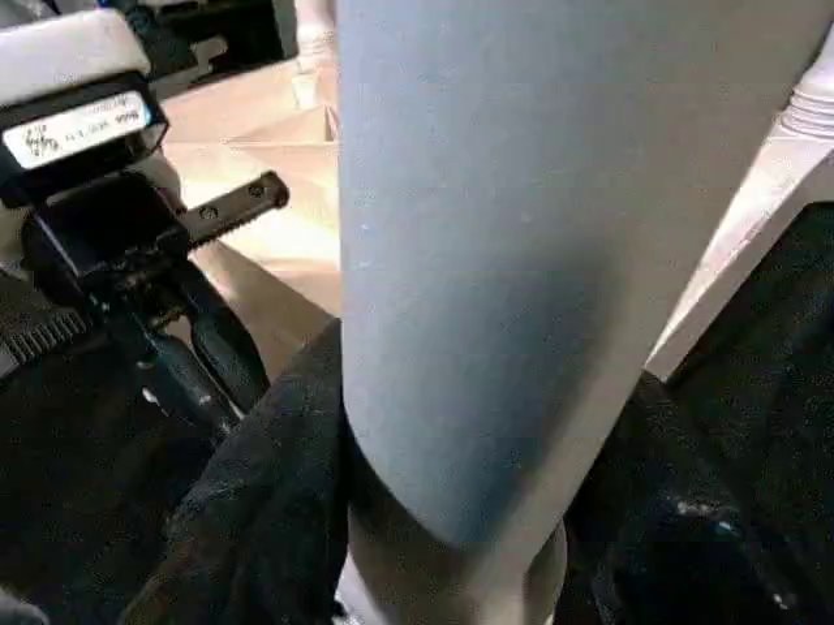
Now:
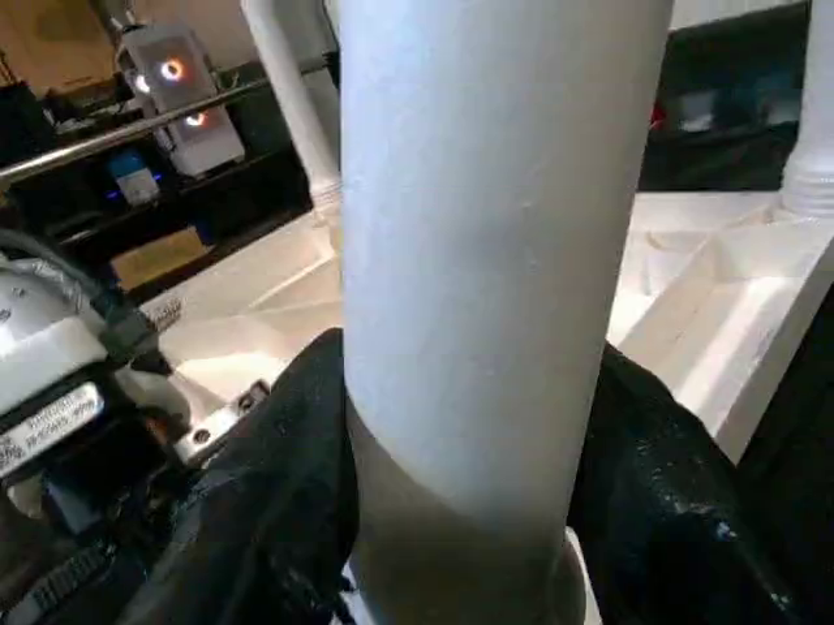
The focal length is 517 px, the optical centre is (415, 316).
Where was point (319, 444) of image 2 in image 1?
on the gripper
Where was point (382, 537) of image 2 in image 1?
on the gripper
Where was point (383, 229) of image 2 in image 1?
moved
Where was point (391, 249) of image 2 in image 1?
moved
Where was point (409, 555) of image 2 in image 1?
on the gripper
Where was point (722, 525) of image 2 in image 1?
on the gripper
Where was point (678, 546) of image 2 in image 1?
on the gripper
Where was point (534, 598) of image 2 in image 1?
on the gripper
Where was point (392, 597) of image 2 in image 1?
on the gripper
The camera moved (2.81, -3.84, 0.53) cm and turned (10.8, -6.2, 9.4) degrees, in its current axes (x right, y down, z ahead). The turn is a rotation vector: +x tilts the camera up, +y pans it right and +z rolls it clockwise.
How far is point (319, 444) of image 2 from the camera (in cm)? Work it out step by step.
In image 1: it moves with the camera, so can't triangulate
Depth ≈ 7.2 cm
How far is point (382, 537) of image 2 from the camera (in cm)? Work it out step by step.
In image 1: it moves with the camera, so can't triangulate
Depth ≈ 8.1 cm
